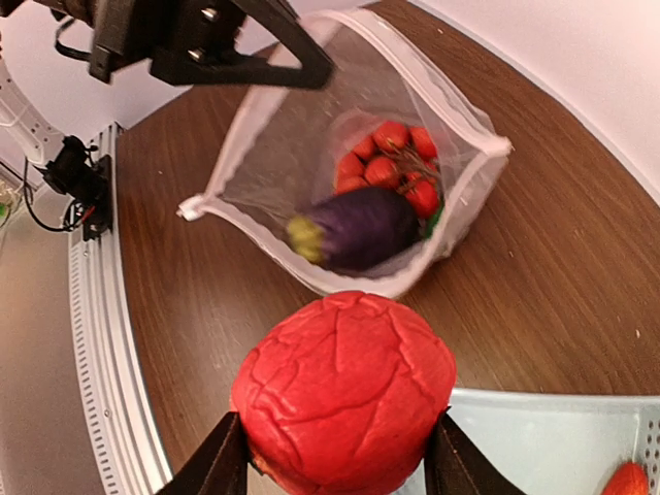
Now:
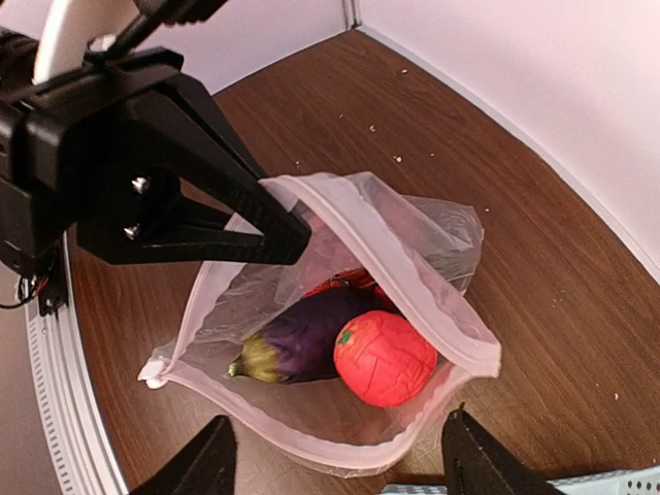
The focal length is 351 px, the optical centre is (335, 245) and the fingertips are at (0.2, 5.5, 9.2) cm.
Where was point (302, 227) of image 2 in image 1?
[328, 58]
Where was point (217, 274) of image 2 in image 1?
[256, 111]
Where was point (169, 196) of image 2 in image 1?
[227, 46]
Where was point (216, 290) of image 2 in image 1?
[255, 125]
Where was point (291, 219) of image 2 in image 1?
[320, 49]
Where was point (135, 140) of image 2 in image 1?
out of view
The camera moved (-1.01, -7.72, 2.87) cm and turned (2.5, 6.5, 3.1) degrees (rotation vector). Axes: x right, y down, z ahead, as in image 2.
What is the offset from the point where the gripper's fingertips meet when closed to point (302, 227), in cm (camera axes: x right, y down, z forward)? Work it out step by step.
In image 1: (328, 58)
Lens distortion: too large to triangulate
Depth: about 12.8 cm
Right of the camera = (x - centre x) * depth / focal length = (302 - 335) * 12.8 / 351 = -1.2 cm
Down from the camera = (y - centre y) * depth / focal length = (227 - 245) * 12.8 / 351 = -0.7 cm
From the fingertips = (right, down, depth) - fingertips = (-1.2, -0.7, 12.8) - (0.2, 5.5, 9.2) = (-1.4, -6.2, 3.6) cm
Between the fingers? no
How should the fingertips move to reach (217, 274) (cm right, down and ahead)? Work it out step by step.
In image 1: (256, 111)
Lens distortion: too large to triangulate
Depth: about 14.1 cm
Right of the camera: about -4.9 cm
Down from the camera: about 1.2 cm
From the fingertips = (right, down, depth) - fingertips = (-4.9, 1.2, 14.1) - (0.2, 5.5, 9.2) = (-5.1, -4.3, 4.9) cm
Between the fingers? no
